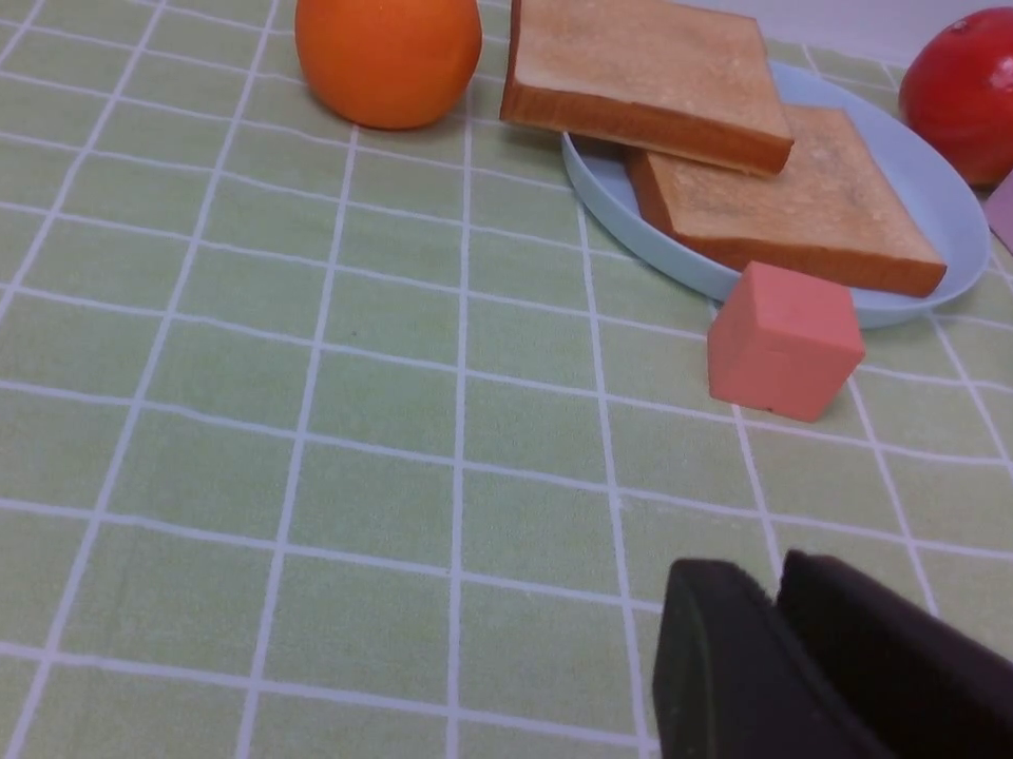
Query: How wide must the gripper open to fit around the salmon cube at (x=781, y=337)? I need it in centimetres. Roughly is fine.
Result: Close to 5 cm.
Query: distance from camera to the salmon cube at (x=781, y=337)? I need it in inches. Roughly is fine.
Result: I'd estimate 12 in.
